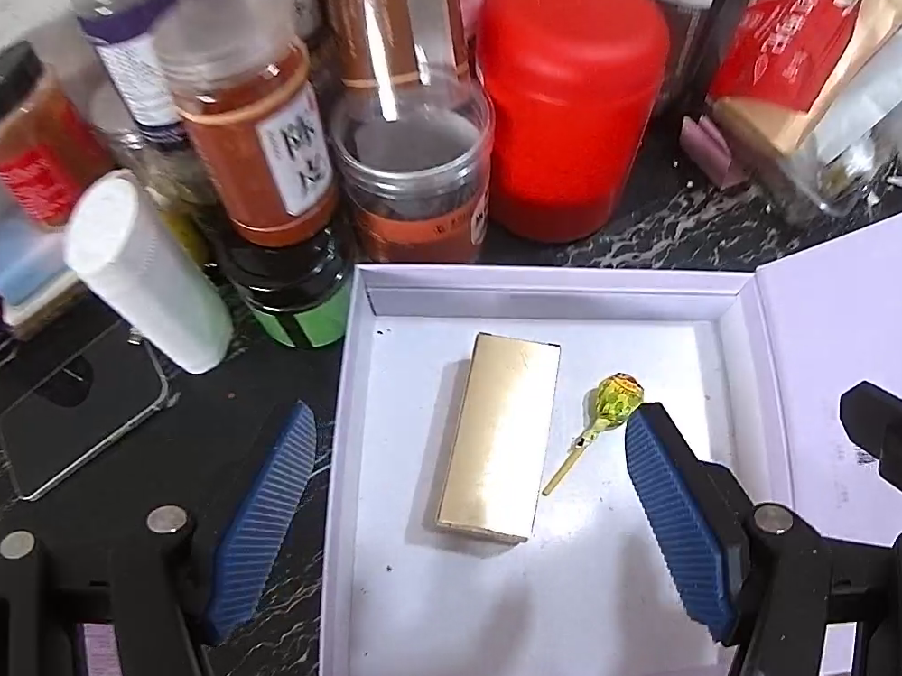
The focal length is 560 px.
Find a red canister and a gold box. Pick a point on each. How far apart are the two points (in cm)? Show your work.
Red canister: pixel (569, 43), depth ≈ 23.6 cm
Gold box: pixel (504, 422), depth ≈ 25.6 cm
Offset in the image plane ≈ 17.8 cm
Depth offset = 25.6 − 23.6 = 2.0 cm
Total distance = √(offset in the image plane² + depth offset²) = √(17.8² + 2.0²) = 17.9 cm
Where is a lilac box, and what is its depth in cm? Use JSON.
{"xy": [569, 626], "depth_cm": 23.6}
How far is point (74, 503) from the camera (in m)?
0.260
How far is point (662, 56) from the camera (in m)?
0.250
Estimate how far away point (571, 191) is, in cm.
30.9
